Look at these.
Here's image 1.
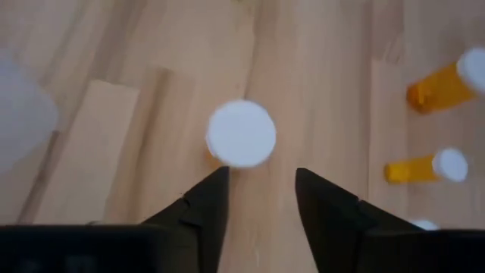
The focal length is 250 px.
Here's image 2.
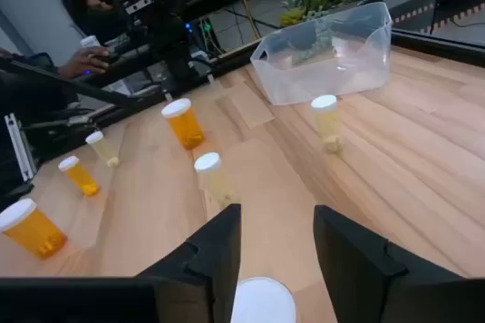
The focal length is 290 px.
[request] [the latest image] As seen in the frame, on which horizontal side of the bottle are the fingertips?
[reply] left
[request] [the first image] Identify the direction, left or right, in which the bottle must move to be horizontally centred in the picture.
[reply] left
